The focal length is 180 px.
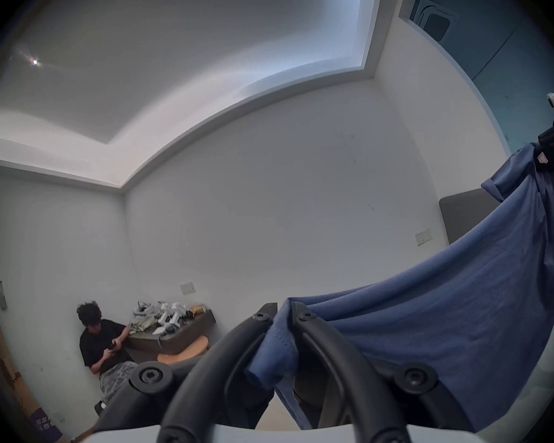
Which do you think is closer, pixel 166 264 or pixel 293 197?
pixel 293 197

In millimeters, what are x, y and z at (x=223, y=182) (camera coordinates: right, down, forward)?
(-476, -344, 1520)

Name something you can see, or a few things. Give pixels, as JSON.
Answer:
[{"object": "small ceiling lamp", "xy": [34, 62]}]

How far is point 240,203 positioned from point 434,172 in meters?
1.71

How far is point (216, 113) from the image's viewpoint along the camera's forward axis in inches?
55.69

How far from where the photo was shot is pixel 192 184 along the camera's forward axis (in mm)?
1588

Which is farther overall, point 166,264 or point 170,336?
point 166,264

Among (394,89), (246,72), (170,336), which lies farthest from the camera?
(246,72)

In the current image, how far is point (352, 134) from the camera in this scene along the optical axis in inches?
52.04

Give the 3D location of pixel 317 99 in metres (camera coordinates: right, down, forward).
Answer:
(0.366, -1.134, 1.390)

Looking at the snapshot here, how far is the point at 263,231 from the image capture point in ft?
4.69

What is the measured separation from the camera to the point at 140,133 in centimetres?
151.8

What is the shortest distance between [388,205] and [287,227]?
0.84 m

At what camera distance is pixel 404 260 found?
1196 millimetres

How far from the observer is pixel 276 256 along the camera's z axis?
4.600 ft

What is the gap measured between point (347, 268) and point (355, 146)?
1.01 m

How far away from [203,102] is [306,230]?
163.6cm

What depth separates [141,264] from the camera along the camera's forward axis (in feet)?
5.61
